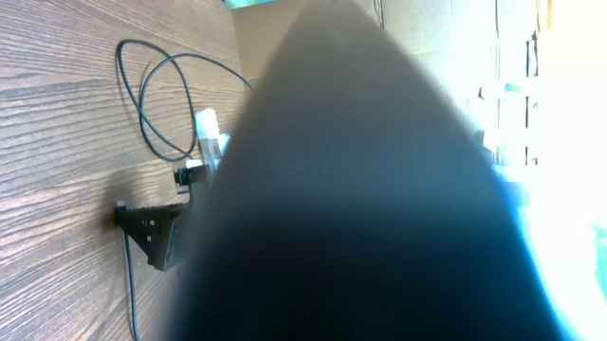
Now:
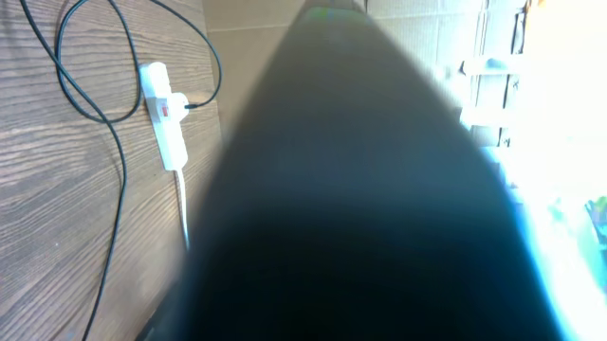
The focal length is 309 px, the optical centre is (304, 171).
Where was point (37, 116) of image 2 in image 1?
[127, 158]
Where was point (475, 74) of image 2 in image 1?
[494, 98]
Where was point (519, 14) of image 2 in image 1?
[529, 41]
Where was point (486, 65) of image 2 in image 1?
[503, 90]
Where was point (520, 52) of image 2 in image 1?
[535, 75]
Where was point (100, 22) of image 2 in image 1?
[167, 80]
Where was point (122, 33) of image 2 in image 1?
[182, 87]
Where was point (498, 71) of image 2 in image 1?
[516, 94]
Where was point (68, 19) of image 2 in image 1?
[148, 81]
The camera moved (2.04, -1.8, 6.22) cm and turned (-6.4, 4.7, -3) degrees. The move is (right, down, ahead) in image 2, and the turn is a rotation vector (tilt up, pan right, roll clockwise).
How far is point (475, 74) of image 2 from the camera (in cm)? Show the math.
Match in image 1: (494, 98)
Lens distortion: small
Corrected for the turn = (494, 98) rotated by (6.4, -4.7, 3) degrees = (470, 74)
Parallax in x = 470 - 475 = -5 px, too small to triangulate
Estimated depth: about 84.6 cm
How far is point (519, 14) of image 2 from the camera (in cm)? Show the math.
Match in image 1: (529, 41)
Lens distortion: small
Corrected for the turn = (529, 41) rotated by (6.4, -4.7, 3) degrees = (510, 19)
Parallax in x = 510 - 519 = -9 px, too small to triangulate
Estimated depth: about 78.8 cm
